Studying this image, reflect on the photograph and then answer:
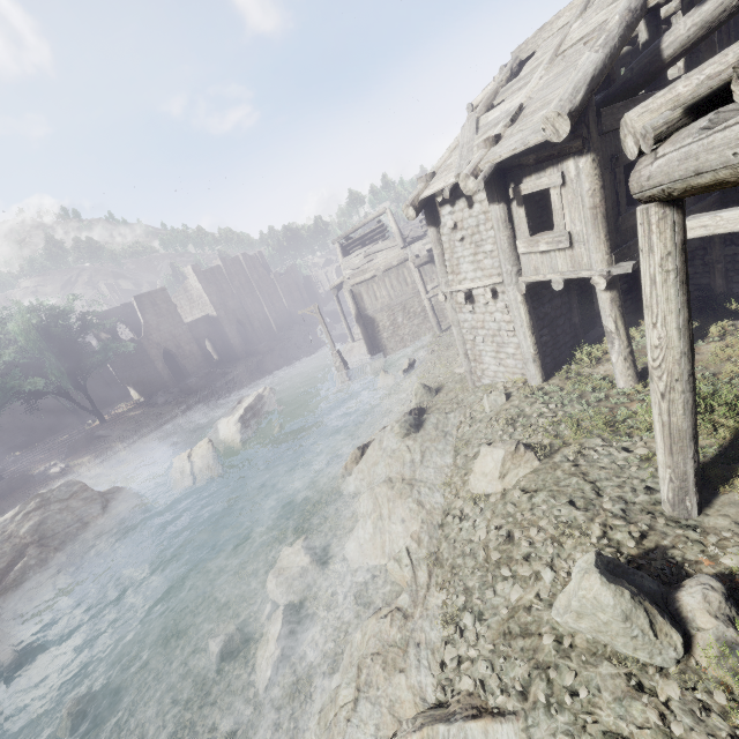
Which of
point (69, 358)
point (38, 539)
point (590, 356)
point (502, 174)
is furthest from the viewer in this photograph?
point (69, 358)

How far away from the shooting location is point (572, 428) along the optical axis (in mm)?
7875

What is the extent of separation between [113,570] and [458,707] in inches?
617

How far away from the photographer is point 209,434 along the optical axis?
23.5 m

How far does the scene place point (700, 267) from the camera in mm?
10227

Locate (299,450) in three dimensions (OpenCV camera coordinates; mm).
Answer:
(-3356, 3911, 17750)

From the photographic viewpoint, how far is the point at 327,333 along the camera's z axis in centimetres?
2597

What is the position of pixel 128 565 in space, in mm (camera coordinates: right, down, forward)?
(-9590, 7796, 14719)

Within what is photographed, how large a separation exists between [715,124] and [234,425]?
23.5 m

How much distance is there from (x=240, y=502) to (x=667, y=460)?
14983mm

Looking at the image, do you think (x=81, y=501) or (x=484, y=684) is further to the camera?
(x=81, y=501)

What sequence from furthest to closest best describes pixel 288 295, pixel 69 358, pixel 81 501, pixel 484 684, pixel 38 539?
1. pixel 288 295
2. pixel 69 358
3. pixel 81 501
4. pixel 38 539
5. pixel 484 684

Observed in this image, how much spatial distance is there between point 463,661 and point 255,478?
13.8 m

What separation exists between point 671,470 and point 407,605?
185 inches

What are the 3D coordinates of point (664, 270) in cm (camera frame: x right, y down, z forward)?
(326, -109, 408)

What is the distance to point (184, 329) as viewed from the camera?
136ft

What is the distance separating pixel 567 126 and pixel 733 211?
4137 millimetres

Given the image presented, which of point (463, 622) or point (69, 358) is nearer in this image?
point (463, 622)

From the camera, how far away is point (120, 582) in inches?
518

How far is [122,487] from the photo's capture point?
62.3 ft

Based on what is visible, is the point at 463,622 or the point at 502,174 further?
the point at 502,174

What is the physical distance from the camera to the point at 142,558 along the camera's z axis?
1480 centimetres

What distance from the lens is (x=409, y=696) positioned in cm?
527
